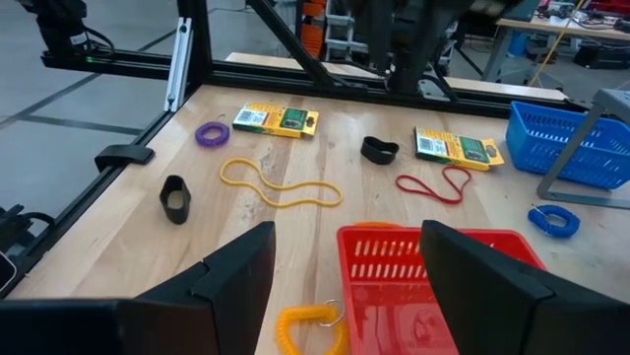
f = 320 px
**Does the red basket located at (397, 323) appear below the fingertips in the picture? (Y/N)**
Y

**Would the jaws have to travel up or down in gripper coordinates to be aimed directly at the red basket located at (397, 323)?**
down

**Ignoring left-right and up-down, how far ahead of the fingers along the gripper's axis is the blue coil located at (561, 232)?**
20.2 cm

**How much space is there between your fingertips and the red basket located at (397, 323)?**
17.7 cm

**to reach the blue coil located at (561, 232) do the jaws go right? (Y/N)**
Y

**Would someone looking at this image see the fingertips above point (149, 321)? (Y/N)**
Y

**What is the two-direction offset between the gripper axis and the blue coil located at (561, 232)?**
right: 25.2 cm / down: 11.7 cm

